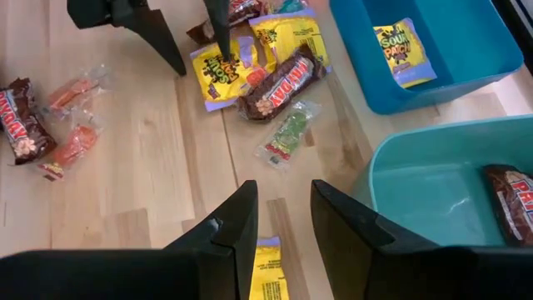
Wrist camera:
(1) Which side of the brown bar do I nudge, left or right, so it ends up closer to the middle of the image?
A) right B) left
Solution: A
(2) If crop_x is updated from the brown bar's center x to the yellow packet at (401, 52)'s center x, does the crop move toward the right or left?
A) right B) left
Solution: B
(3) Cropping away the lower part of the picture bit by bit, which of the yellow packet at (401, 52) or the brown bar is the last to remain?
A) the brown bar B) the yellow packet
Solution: B
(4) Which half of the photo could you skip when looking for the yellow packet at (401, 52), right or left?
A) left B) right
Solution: A
